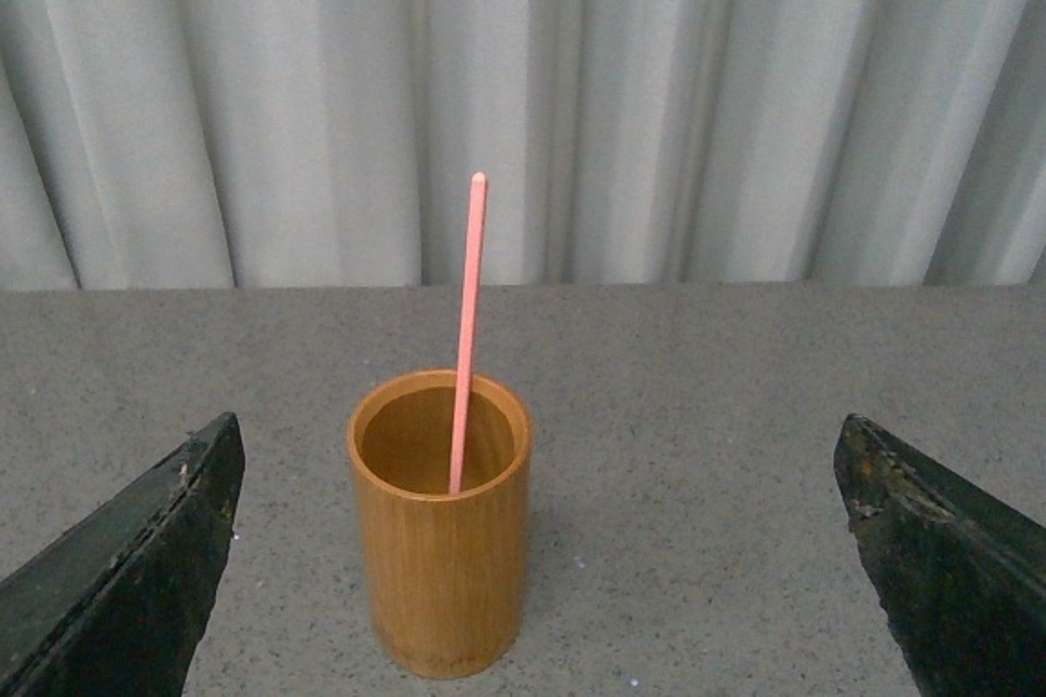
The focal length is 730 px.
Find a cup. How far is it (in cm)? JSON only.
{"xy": [442, 552], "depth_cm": 29.8}
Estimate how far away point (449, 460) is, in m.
0.362
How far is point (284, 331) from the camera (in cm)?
59.6
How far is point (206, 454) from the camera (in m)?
0.087
